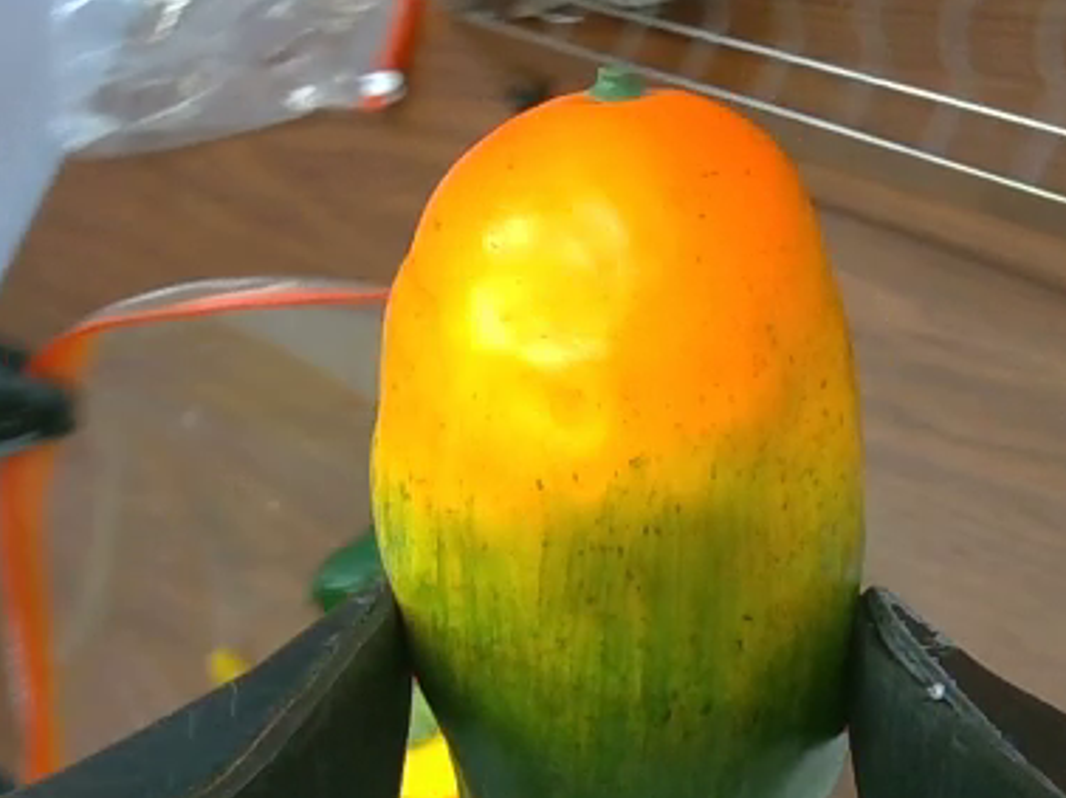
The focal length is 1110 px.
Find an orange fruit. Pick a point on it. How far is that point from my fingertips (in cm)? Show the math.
Where the fingertips would meet: pixel (629, 608), depth ≈ 14.9 cm
Orange fruit: pixel (613, 432), depth ≈ 10.5 cm
Forward = object depth - fingertip depth = 10.5 - 14.9 = -4.4 cm
Right of the fingertips ≈ -0.1 cm
Down from the fingertips ≈ -2.2 cm
Straight-line distance = √(forward² + right² + down²) = √((-4.4)² + (-0.1)² + (-2.2)²) = 4.9 cm
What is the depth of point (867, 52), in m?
0.486
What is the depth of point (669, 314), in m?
0.105
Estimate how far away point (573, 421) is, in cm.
10.5
